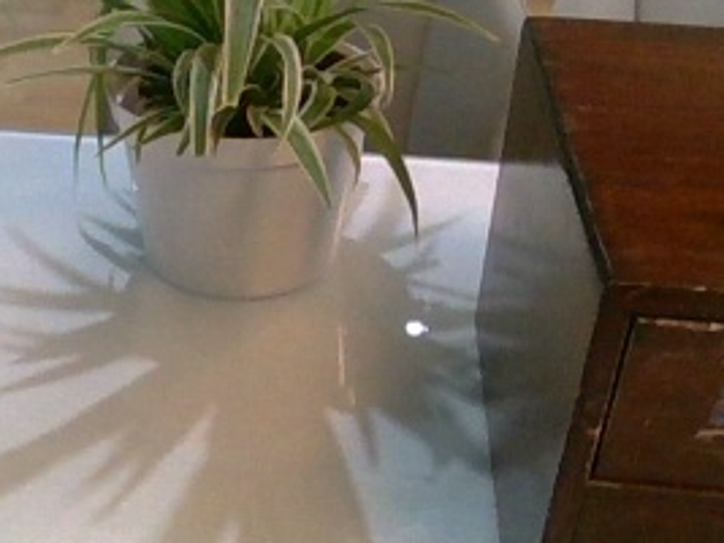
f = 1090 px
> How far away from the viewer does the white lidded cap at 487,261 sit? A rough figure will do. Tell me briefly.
I'd need a view that shows the white lidded cap, and this one doesn't.
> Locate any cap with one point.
No cap in view, so I can't say.
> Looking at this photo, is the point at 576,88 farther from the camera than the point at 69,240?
no
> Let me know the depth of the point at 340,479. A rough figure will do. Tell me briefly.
Looks like 60 centimetres.
